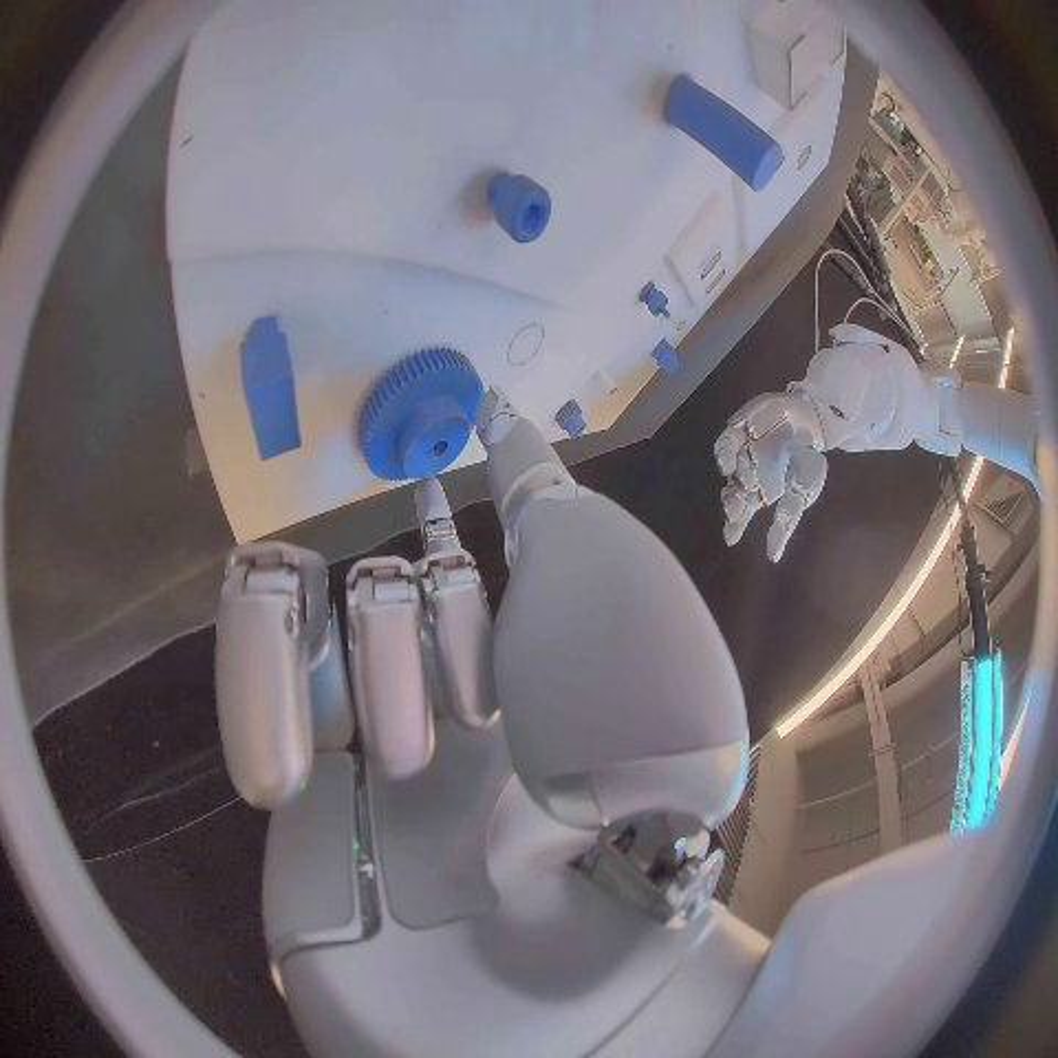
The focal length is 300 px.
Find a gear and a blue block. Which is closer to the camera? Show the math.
Gear: at (419, 415), depth ≈ 11.1 cm
Blue block: at (270, 382), depth ≈ 5.1 cm
Comparison: 5.1 < 11.1
Answer: blue block
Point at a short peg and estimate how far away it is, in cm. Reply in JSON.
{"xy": [521, 208], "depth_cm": 5.6}
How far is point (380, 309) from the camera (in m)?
0.081
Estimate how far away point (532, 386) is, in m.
0.183
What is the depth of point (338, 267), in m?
0.061
